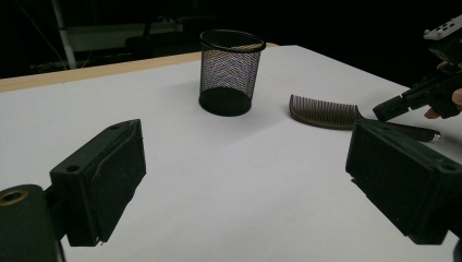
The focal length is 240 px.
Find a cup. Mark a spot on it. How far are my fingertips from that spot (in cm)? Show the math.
Where the fingertips would meet: pixel (251, 135), depth ≈ 11.2 cm
Cup: pixel (223, 70), depth ≈ 30.4 cm
Ahead = object depth − fingertip depth = 30.4 − 11.2 = 19.2 cm
Right of the fingertips ≈ -1.9 cm
Down from the fingertips ≈ -8.0 cm
Distance = √(ahead² + right² + down²) = √(19.2² + (-1.9)² + (-8.0)²) = 20.9 cm
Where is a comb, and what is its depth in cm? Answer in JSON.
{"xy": [318, 112], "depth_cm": 36.4}
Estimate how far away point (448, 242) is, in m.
0.22
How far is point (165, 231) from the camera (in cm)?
19.5
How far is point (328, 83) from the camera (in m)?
0.49
